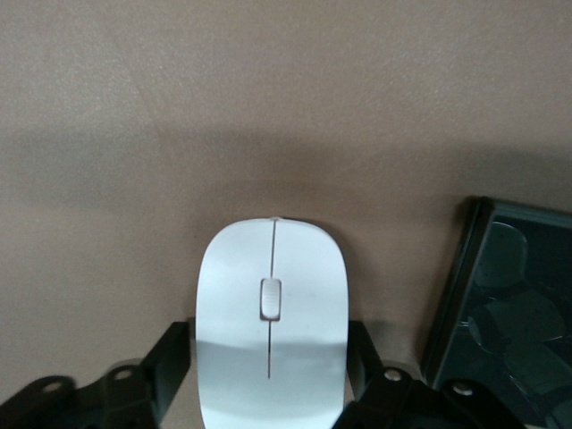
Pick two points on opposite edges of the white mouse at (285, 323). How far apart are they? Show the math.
Physical size ≈ 5.4 cm
Endpoints: (196, 323), (347, 323)
Apparent size = 347 − 196 = 151 px
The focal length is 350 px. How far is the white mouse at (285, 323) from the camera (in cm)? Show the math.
Depth = focal length × physical size ÷ apparent size = 350 × 5.4 ÷ 151 = 12.5 cm
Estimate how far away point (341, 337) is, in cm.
12.1
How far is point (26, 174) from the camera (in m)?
0.139
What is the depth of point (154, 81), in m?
0.126
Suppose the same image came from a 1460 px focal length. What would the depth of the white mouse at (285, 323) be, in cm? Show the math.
Depth = focal length × physical size ÷ apparent size = 1460 × 5.4 ÷ 151 = 52.2 cm
